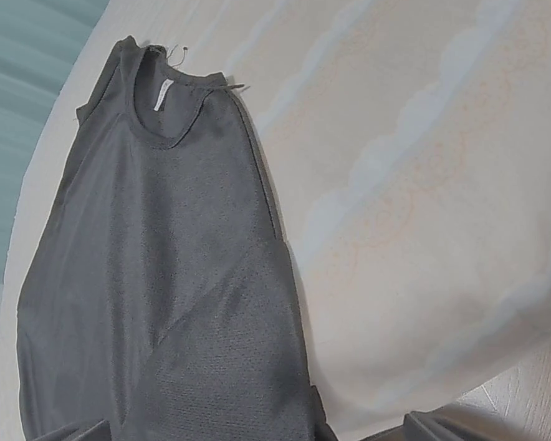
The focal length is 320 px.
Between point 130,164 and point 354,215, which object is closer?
point 354,215

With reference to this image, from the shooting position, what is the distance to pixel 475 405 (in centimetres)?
37.8

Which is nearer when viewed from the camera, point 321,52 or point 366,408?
point 366,408

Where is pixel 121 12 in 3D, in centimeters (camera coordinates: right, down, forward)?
(-36.9, -53.2, 68.7)

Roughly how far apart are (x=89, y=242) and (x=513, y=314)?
35.7 centimetres

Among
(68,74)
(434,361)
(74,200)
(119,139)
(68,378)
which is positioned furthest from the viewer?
(68,74)

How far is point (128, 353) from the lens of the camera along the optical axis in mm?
204

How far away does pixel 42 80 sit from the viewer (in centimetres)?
132.6

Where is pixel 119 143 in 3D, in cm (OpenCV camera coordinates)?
(-16.4, -8.5, 32.1)

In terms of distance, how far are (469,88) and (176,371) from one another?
0.605 feet

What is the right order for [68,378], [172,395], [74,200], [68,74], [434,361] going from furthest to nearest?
[68,74], [74,200], [68,378], [172,395], [434,361]

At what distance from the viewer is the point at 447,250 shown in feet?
0.347

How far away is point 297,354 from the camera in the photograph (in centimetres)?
12.6

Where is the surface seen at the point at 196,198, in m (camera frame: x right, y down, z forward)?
(-0.049, -0.014, 0.199)

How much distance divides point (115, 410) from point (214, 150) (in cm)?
19.6

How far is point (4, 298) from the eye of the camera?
86.2 cm

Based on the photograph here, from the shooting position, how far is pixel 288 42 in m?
0.190

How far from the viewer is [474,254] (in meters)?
0.100

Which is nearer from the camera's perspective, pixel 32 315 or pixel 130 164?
pixel 130 164

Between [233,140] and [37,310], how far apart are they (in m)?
0.455

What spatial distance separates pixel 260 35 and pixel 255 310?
0.606 ft

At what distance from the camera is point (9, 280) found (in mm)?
846

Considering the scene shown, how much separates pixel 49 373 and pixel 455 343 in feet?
1.433
